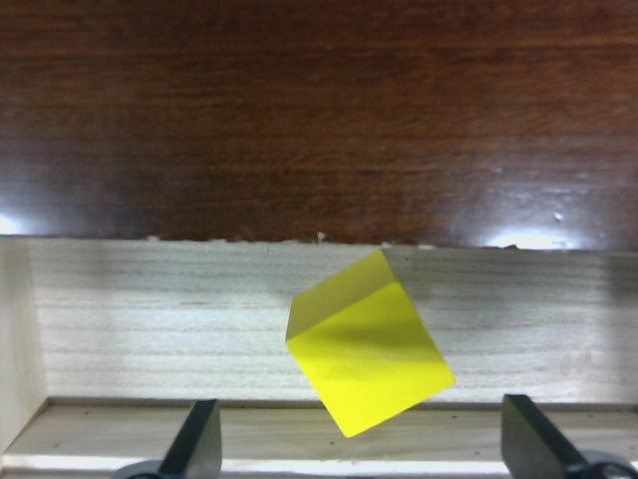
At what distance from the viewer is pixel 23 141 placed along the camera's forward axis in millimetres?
122

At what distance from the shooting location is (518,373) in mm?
234

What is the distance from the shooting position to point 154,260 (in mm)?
221

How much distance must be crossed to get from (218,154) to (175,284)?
0.12 metres

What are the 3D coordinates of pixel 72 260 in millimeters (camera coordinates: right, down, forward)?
(-119, 9, 221)

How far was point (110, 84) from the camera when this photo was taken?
119 mm

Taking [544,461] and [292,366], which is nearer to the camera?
[544,461]

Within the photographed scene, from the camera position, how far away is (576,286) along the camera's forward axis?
225 millimetres

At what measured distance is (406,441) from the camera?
215mm

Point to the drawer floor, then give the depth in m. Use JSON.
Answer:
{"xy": [150, 318], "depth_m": 0.227}

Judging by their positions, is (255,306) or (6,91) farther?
(255,306)

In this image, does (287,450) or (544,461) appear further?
(287,450)

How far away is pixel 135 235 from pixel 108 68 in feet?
0.14

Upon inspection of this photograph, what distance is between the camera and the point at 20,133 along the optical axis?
121 millimetres

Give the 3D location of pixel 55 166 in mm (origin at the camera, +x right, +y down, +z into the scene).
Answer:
(-71, -20, 123)

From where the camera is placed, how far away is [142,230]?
126 millimetres

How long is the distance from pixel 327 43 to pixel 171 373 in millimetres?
182

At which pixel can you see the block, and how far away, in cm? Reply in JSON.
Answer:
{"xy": [369, 354], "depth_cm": 17.8}

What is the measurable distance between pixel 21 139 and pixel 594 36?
0.497 feet
